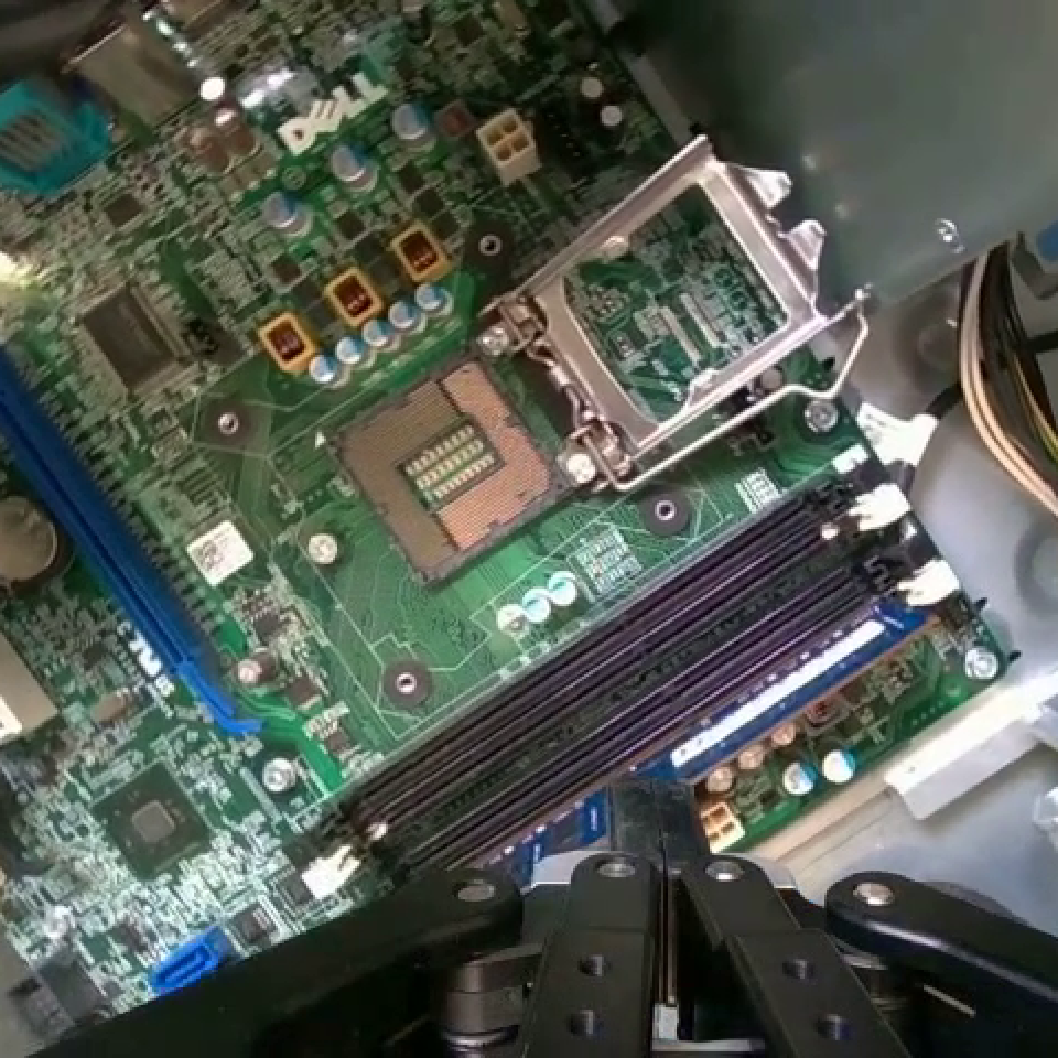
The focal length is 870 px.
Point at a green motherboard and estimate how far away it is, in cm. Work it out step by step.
Location: (179, 303)
Opposite edges: (43, 199), (491, 691)
Size in pixels = sqrt((491 - 43)**2 + (691 - 199)**2) = 665 px
Physical size ~ 15.8 cm
Depth = focal length * physical size / size in pixels = 870 * 15.8 / 665 = 20.7 cm
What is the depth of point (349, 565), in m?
0.210
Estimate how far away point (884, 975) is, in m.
0.100
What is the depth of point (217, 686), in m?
0.199
